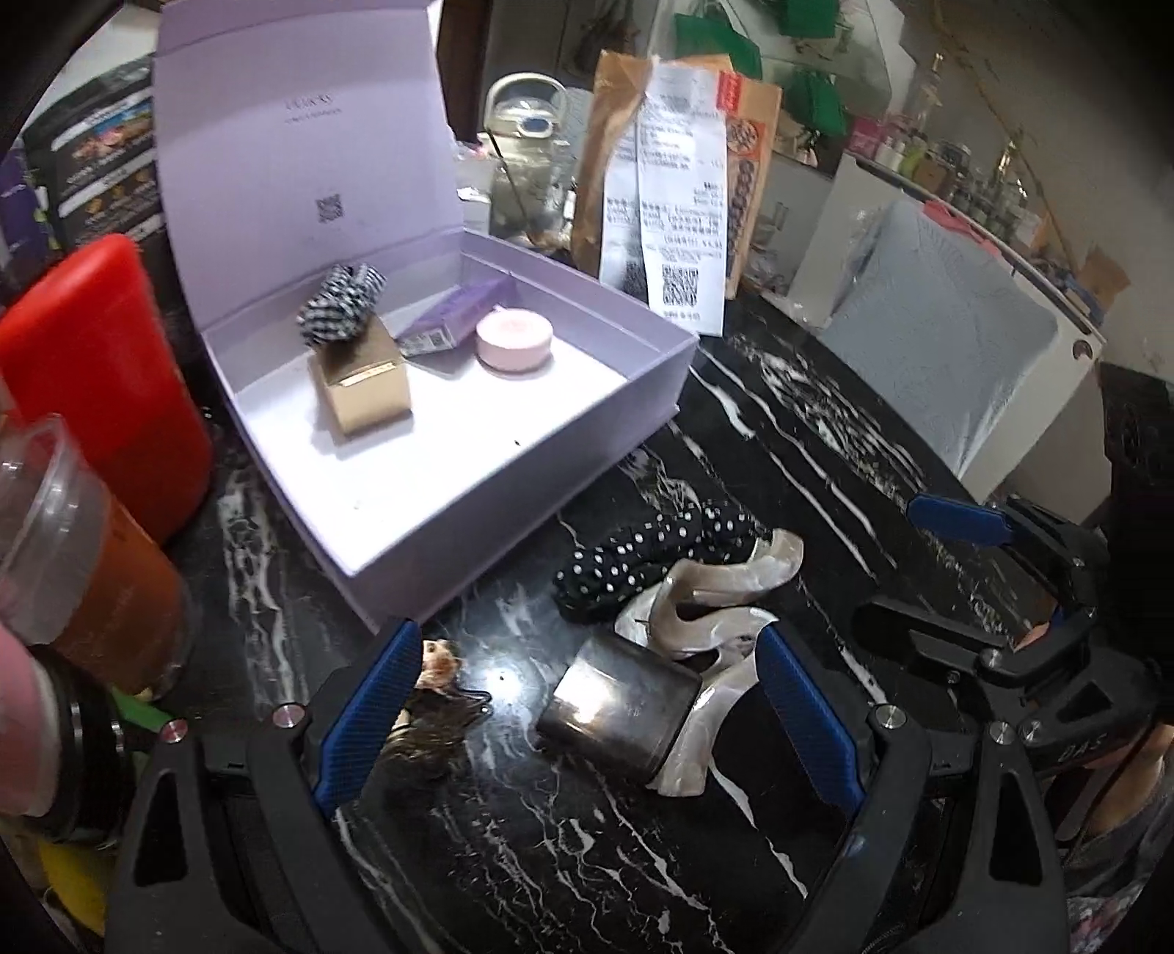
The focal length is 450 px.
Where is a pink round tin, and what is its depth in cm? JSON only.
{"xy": [514, 343], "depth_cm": 26.6}
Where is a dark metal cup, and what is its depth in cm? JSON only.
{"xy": [616, 709], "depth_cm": 13.3}
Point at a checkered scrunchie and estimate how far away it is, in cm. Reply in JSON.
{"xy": [343, 303], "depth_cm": 19.5}
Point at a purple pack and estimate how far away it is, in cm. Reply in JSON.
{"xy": [456, 317], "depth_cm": 25.5}
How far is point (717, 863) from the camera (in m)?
0.128
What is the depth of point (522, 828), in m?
0.131
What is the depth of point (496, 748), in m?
0.149
